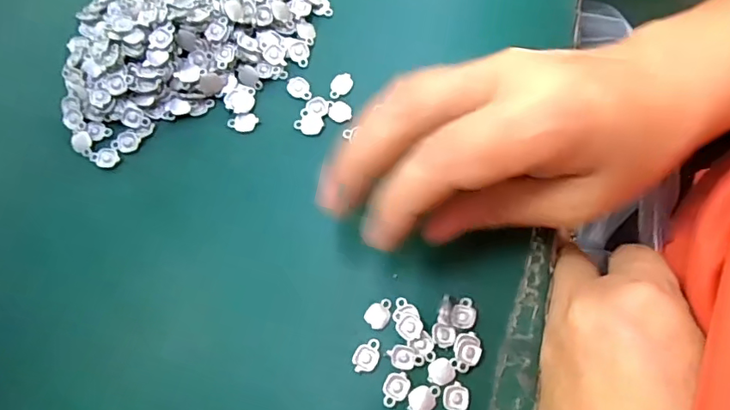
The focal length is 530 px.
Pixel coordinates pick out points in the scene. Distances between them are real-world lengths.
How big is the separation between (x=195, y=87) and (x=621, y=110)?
0.184 m

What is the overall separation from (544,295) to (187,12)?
0.672ft

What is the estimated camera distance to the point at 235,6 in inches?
10.07

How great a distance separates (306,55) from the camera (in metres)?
0.262

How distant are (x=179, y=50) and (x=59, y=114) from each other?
6.5 centimetres

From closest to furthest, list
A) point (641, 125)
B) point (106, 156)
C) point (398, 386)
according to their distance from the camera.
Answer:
point (641, 125), point (398, 386), point (106, 156)

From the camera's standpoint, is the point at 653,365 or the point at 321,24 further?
the point at 321,24

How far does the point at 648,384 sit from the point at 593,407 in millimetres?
19

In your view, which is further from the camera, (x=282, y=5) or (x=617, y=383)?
(x=282, y=5)

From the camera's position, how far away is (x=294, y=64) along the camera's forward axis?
261 millimetres

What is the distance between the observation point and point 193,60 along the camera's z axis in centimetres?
25.3

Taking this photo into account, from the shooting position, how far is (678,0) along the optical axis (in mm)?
1067

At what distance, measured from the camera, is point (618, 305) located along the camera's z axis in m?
0.190

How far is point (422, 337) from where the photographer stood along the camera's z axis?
217mm

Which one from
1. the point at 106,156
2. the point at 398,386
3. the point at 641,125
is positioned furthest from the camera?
the point at 106,156

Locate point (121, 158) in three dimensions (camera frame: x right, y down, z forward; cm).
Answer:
(-11.5, -2.2, 25.0)

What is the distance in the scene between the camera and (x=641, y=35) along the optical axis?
216 mm

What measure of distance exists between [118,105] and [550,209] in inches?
7.85

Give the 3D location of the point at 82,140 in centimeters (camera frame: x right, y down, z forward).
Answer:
(-13.4, -3.1, 25.2)

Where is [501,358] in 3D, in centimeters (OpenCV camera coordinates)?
(5.6, 6.2, 21.6)

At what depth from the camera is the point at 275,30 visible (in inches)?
10.30

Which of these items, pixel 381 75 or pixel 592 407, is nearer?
pixel 592 407

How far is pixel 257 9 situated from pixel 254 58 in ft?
0.082
